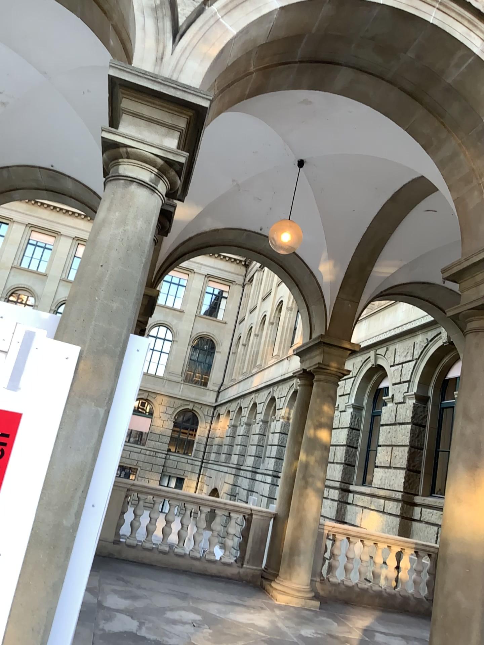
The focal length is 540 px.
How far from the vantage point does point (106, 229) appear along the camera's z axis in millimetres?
3043

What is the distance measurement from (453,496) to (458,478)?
5.6 inches

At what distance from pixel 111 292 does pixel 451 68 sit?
3.14 m

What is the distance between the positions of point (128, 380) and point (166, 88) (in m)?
1.74

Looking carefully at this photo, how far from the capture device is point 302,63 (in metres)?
4.44

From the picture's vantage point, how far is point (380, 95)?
4.70 m

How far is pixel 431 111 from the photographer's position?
179 inches

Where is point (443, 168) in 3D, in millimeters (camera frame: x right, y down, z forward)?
(1818, -1318, 4816)

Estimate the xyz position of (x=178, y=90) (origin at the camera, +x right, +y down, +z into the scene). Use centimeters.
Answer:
(-37, -132, 316)

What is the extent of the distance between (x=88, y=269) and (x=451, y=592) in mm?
3369

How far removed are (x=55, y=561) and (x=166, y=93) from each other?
263 cm

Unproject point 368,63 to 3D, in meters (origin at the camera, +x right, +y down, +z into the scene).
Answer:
(1.05, -2.09, 4.45)

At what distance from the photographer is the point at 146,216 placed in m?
3.10

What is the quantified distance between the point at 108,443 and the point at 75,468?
0.23m

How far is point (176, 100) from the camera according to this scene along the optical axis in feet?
10.4

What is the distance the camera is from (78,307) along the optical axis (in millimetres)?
2916

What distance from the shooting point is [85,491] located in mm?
2953

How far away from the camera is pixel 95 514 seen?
3.15 metres
